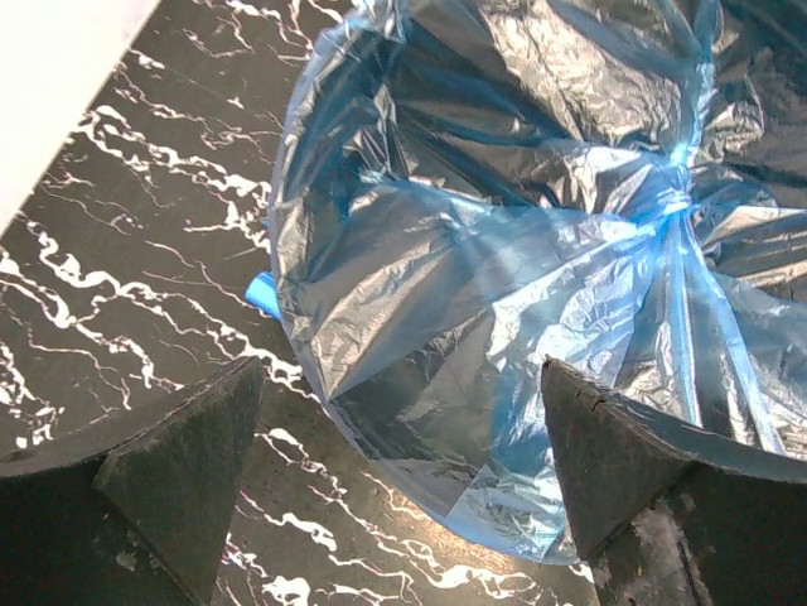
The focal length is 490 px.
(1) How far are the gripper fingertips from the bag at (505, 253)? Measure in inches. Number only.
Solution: 2.5
